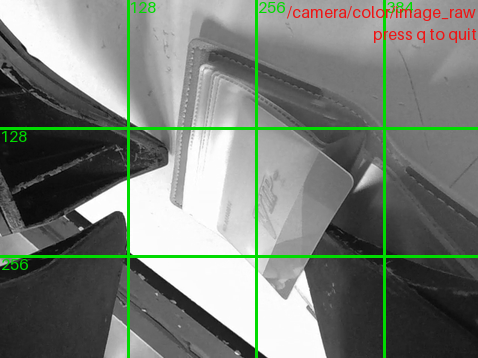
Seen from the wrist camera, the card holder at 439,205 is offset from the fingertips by 0.08 m to the right.
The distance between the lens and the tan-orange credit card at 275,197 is 0.13 m.
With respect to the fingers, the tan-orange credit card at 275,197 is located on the right.
